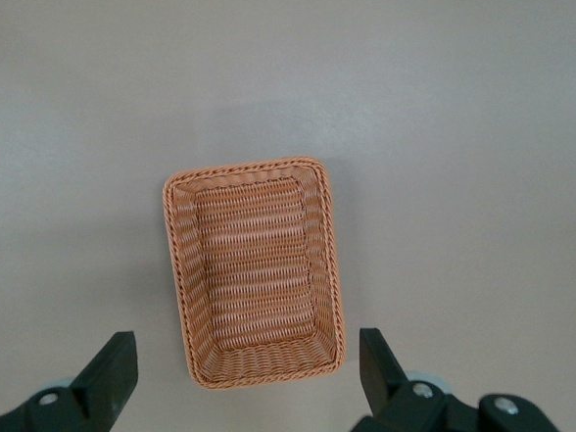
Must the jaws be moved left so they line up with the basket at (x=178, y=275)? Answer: yes
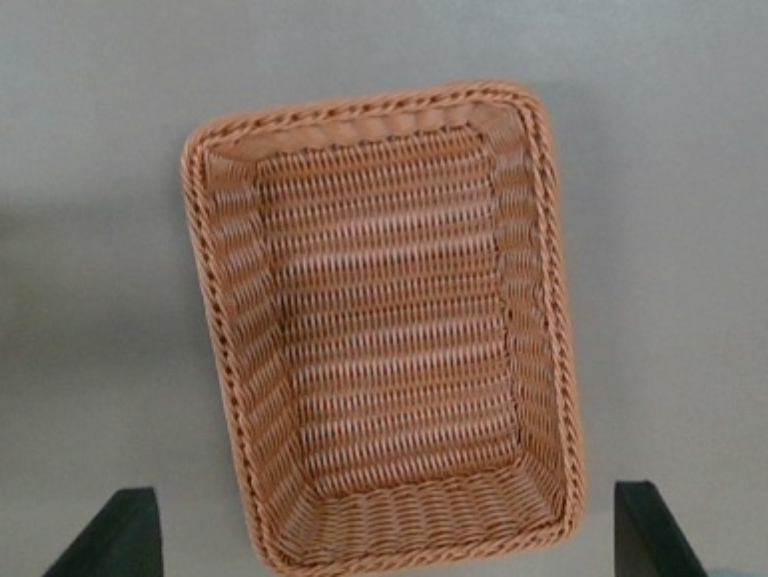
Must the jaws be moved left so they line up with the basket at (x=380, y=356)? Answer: yes
